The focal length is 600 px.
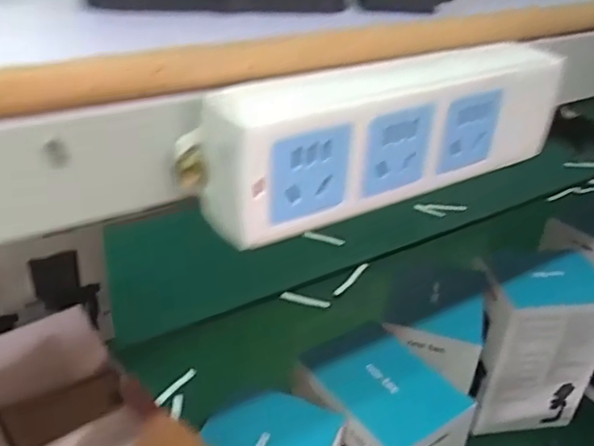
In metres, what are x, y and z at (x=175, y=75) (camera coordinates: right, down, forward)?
(-0.041, -0.049, 0.199)

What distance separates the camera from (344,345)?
657 mm

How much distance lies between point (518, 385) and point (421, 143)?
659mm

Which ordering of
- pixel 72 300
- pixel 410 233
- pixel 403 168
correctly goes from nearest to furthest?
pixel 403 168
pixel 72 300
pixel 410 233

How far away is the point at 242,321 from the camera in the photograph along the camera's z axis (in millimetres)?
1158

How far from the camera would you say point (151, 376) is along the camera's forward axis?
1215 millimetres

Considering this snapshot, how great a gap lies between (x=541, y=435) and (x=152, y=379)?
0.738 metres

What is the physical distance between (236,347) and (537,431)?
22.09 inches

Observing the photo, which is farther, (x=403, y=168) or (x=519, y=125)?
(x=519, y=125)

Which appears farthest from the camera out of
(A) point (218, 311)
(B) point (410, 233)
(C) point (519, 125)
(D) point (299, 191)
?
(B) point (410, 233)

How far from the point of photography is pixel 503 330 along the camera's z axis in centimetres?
75.2

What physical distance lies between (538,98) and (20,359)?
0.479m

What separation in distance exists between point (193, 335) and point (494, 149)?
0.999 meters

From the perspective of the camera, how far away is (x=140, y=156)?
0.206 metres

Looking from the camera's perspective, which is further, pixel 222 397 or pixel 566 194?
pixel 566 194

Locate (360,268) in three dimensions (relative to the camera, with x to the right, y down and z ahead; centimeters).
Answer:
(12.2, 8.8, 115.0)

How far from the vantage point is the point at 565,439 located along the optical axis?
2.833ft

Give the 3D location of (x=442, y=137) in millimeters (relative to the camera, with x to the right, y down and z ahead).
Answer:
(60, -35, 247)

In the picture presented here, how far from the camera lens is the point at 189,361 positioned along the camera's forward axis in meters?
1.196

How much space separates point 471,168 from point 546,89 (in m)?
0.054

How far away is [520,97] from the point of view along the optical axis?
264 millimetres

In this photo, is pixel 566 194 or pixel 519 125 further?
pixel 566 194

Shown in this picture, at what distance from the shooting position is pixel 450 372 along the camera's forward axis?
0.669m
